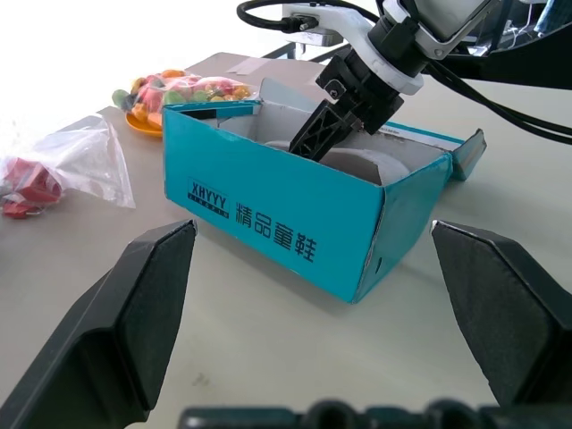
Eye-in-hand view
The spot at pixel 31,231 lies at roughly 38.9 centimetres from the camera.
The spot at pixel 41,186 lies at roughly 37.2 centimetres from the camera.
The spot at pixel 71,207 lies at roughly 41.5 centimetres from the camera.
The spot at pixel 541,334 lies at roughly 6.1 centimetres from the camera.
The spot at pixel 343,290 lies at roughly 24.2 centimetres from the camera.
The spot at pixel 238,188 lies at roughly 27.8 centimetres from the camera.
